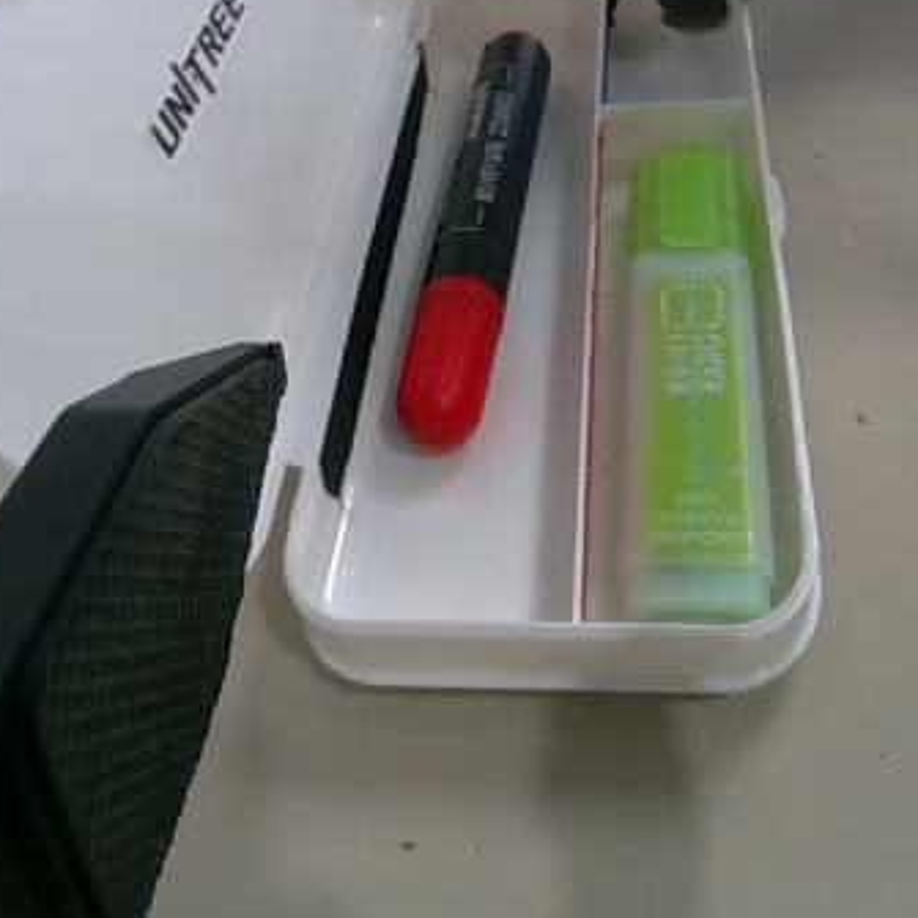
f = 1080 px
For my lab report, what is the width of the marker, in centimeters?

roughly 1.7 centimetres

